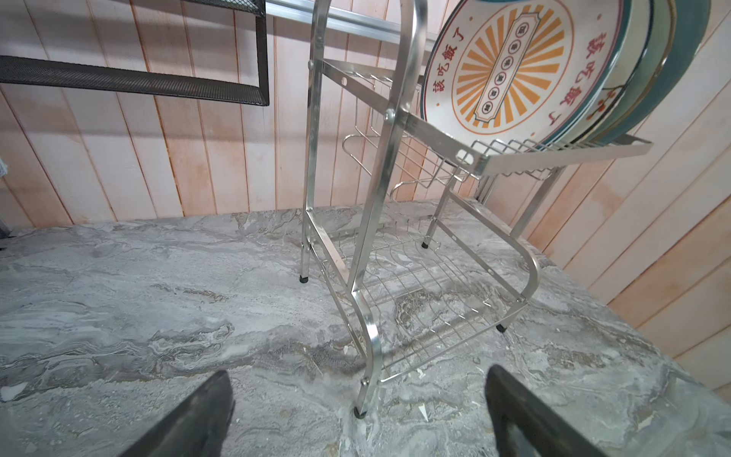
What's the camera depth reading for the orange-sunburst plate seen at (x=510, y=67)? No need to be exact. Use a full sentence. In this image, the depth of the orange-sunburst plate seen at (x=510, y=67) is roughly 10in.
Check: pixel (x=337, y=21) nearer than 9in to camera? Nope.
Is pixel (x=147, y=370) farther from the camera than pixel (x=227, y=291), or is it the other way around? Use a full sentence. Looking at pixel (x=147, y=370) and pixel (x=227, y=291), the one further back is pixel (x=227, y=291).
